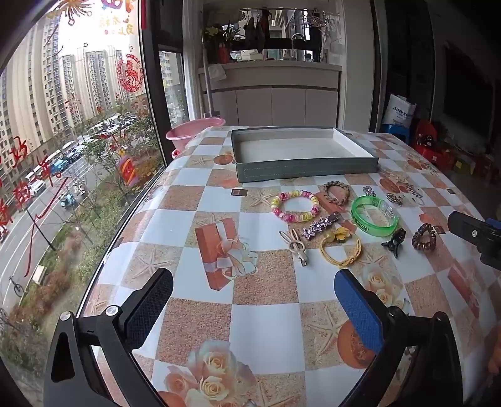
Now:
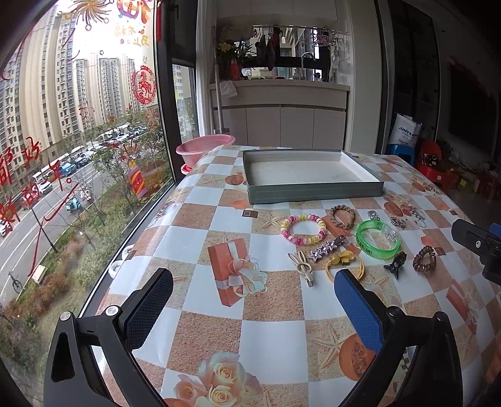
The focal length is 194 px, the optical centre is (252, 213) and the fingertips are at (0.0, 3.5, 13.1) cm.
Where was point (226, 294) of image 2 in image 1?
[215, 277]
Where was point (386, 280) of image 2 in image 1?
[385, 259]
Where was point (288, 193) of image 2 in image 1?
[278, 169]
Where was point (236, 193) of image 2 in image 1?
[225, 172]
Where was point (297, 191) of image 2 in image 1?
[288, 167]
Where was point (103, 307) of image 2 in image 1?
[94, 300]
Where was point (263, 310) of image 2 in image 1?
[254, 293]
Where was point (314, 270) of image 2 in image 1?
[307, 248]
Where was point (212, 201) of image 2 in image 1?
[200, 181]
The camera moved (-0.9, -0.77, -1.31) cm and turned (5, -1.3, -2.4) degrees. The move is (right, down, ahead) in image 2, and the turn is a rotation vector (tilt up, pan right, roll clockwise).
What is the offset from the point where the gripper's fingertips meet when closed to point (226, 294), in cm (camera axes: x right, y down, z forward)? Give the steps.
In image 1: (215, 277)
Lens distortion: small
Without the rotation = (215, 277) rotated by (-5, 1.3, 2.4) degrees = (215, 294)
Parallax in x = 215 - 226 = -11 px
Pixels from centre = 215 - 252 = -37 px
Depth = (focal length * move right - pixels from centre * move ahead) / parallax = (194 * (-0.9) - (-37) * (-1.31)) / (-11) = (-174.6 - 48.47) / (-11) = -223.07 / (-11) = 20.3 cm
Right of the camera: about -2.9 cm
Down from the camera: about 9.0 cm
From the fingertips = (right, down, depth) - fingertips = (-2.9, 9.0, 20.3) - (0.0, 3.5, 13.1) = (-2.9, 5.5, 7.2) cm
Between the fingers? no
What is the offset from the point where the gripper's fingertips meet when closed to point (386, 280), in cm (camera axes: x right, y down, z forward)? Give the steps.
In image 1: (385, 259)
Lens distortion: too large to triangulate
Depth by eye: about 19.1 cm
Right of the camera: about 17.0 cm
Down from the camera: about 8.5 cm
From the fingertips = (right, down, depth) - fingertips = (17.0, 8.5, 19.1) - (0.0, 3.5, 13.1) = (17.0, 5.0, 6.0) cm
Between the fingers? no
